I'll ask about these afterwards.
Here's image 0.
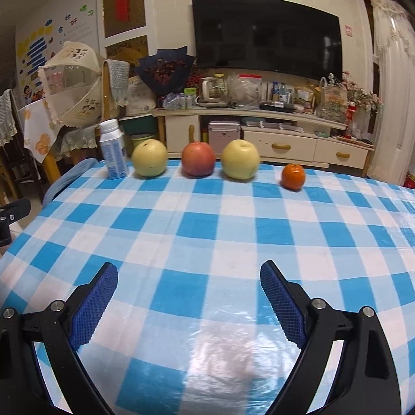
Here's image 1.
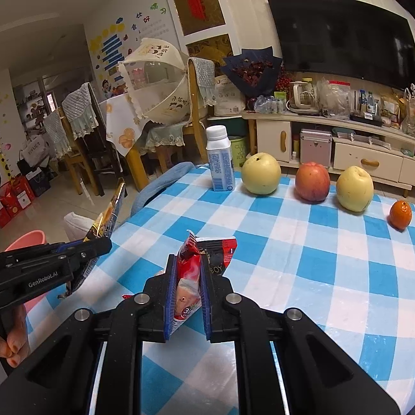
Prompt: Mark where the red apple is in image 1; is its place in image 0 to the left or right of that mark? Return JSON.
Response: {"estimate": "left"}

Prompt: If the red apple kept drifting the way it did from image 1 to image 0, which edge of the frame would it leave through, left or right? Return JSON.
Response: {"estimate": "left"}

